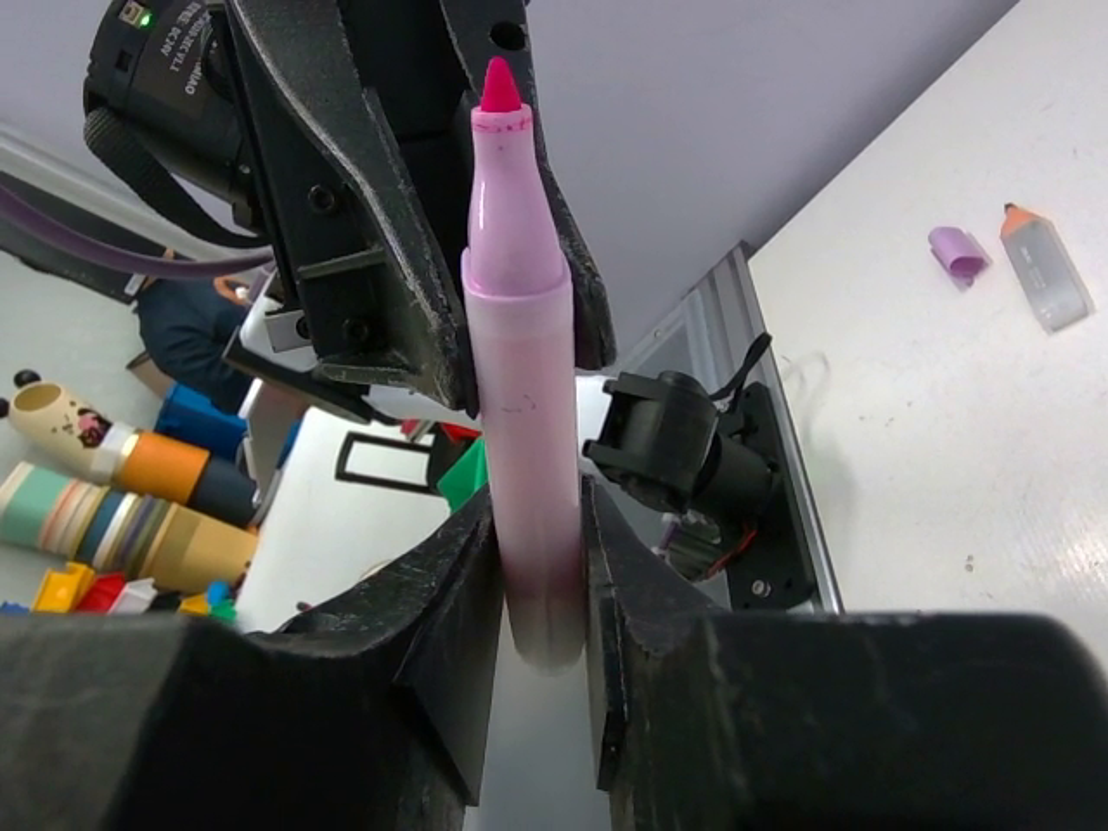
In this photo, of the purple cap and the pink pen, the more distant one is the purple cap.
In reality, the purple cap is 4 cm wide.
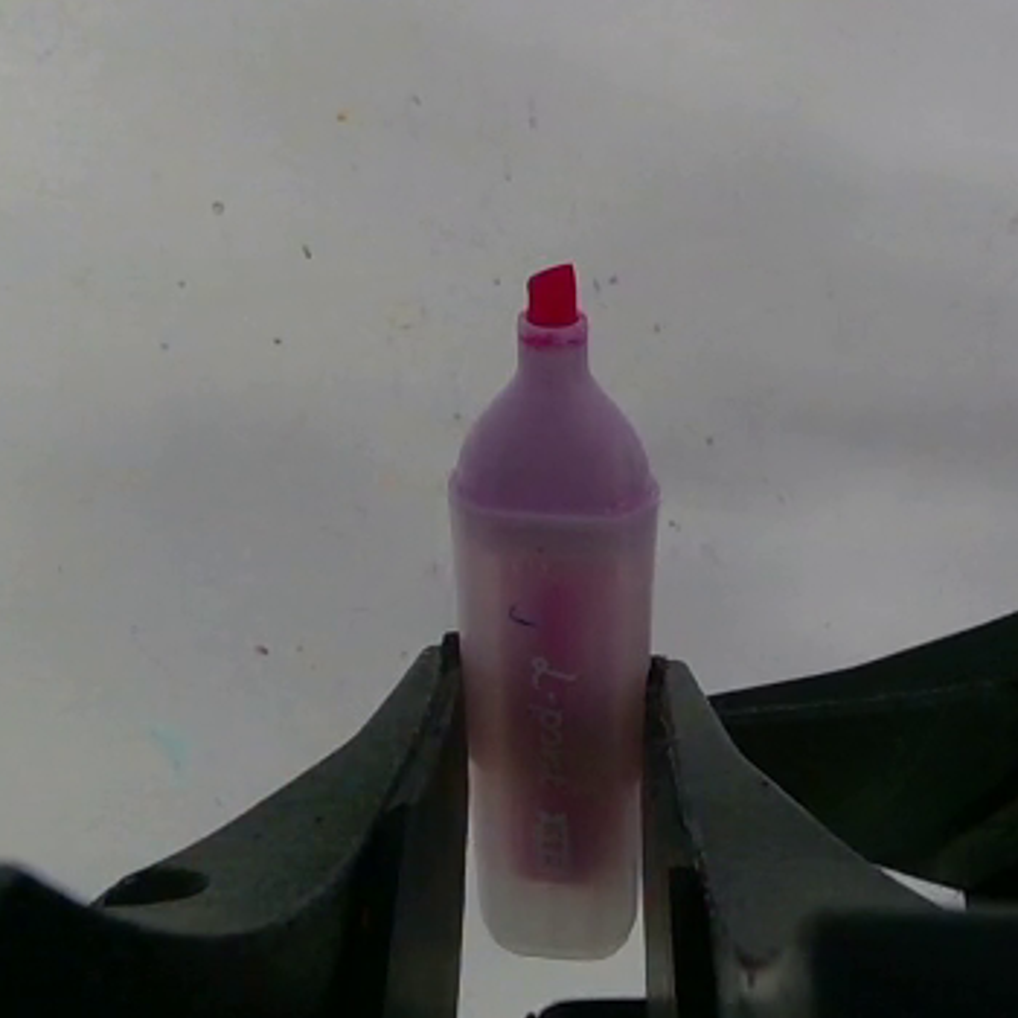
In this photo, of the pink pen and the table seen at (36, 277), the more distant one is the table.
